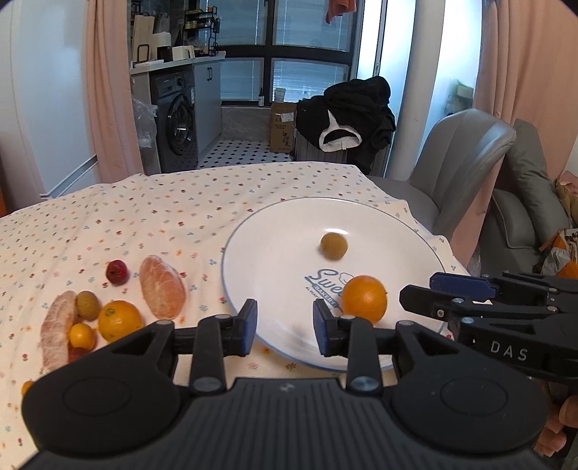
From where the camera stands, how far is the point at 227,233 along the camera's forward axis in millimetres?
298

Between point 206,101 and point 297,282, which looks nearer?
point 297,282

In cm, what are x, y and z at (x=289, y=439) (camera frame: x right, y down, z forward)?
(0.1, 3.9, 4.3)

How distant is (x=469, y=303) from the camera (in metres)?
0.125

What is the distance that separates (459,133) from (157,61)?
161.4 cm

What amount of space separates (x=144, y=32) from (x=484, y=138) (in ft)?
5.721

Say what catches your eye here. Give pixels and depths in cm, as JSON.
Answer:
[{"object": "white plate", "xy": [275, 253], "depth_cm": 26.5}, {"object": "orange", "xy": [364, 298], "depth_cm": 19.8}, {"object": "smaller fruit", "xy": [333, 245], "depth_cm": 26.6}, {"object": "cloth", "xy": [145, 224], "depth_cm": 30.2}, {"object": "table", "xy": [181, 210], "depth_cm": 33.8}, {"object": "chair", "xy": [466, 159], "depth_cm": 77.3}]

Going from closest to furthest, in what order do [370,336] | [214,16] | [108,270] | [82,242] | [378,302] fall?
[370,336], [378,302], [108,270], [82,242], [214,16]

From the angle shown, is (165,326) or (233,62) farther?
(233,62)

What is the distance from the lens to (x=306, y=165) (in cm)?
47.2

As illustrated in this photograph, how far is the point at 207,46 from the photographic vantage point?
1.932 metres

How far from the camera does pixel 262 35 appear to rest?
78.70 inches

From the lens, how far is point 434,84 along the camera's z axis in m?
0.876

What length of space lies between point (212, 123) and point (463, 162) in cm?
214.0

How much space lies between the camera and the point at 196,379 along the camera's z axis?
0.201ft

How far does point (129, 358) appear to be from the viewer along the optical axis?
63 mm

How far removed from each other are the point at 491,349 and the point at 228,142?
8.934 feet

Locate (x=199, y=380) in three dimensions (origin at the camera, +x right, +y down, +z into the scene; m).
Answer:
(-0.023, 0.036, 0.061)
